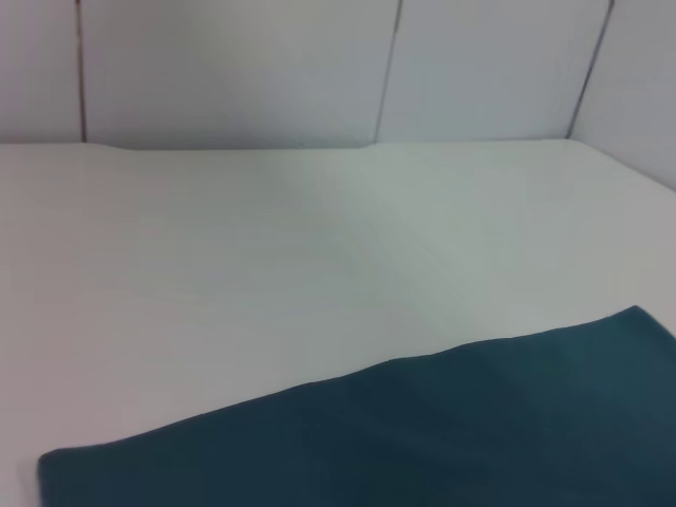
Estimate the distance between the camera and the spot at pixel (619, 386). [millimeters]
about 504 millimeters
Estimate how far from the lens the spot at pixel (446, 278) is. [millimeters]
about 612 millimeters
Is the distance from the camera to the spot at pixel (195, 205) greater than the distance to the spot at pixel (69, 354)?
yes
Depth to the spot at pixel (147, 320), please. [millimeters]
about 489 millimeters
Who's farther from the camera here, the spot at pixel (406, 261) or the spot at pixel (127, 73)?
the spot at pixel (127, 73)
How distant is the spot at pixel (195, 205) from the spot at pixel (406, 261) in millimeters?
about 227 millimeters
